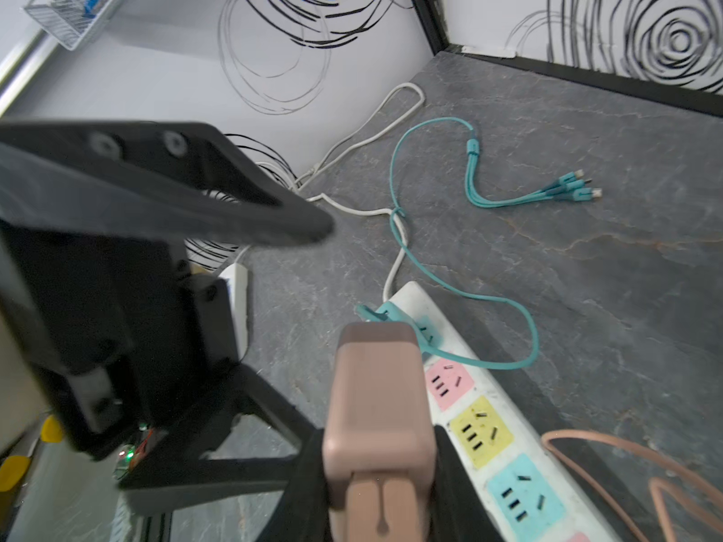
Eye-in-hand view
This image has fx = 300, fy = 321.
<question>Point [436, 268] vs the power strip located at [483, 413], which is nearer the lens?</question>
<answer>The closer one is the power strip located at [483, 413].</answer>
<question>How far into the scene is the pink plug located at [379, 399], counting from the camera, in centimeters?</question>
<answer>7.4 centimeters from the camera.</answer>
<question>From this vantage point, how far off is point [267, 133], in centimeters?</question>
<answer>Looks like 63.4 centimeters.</answer>
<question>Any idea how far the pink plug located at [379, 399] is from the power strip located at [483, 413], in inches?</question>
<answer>About 7.1 inches apart.</answer>
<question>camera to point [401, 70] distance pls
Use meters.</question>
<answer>I'd say 0.638 meters.</answer>
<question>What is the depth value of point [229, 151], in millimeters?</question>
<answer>I'd say 112 millimeters.</answer>
